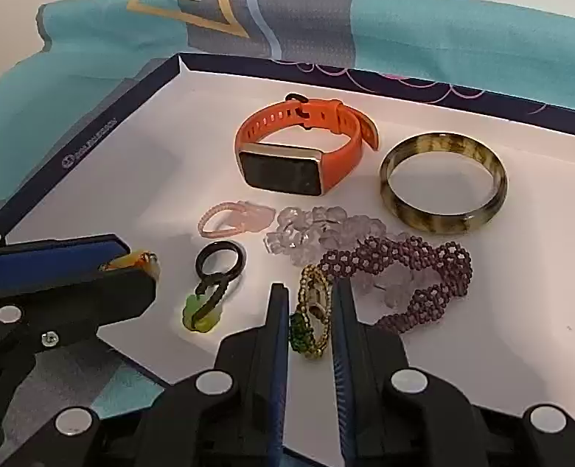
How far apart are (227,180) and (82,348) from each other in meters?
0.114

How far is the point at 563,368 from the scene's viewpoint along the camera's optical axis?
5.49 inches

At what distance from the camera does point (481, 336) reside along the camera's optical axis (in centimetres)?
15.6

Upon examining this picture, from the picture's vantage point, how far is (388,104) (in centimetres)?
23.6

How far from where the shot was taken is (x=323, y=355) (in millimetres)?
166

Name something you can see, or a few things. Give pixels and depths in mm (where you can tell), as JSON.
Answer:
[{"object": "yellow pendant", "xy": [130, 260], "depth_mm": 144}, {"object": "pink ring", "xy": [230, 218]}, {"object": "purple bracelet", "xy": [399, 272]}, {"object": "green-black charm", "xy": [200, 301], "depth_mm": 185}]

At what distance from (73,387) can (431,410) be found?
0.160 metres

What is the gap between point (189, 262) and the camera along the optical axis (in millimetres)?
206

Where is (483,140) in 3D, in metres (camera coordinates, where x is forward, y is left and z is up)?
(0.216, -0.102, 0.047)

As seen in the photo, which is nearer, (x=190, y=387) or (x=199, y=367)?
(x=190, y=387)

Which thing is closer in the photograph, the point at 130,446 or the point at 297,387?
the point at 130,446

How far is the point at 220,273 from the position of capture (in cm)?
19.7

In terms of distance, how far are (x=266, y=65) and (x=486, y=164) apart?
0.144 m

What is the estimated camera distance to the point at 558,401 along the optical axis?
13.2cm

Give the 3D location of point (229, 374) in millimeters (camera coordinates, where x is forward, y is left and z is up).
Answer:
(85, 11, -28)

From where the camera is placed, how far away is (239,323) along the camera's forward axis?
181 mm

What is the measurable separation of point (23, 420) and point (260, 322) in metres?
0.119

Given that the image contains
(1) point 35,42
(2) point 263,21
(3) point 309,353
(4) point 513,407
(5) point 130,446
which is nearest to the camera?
(5) point 130,446
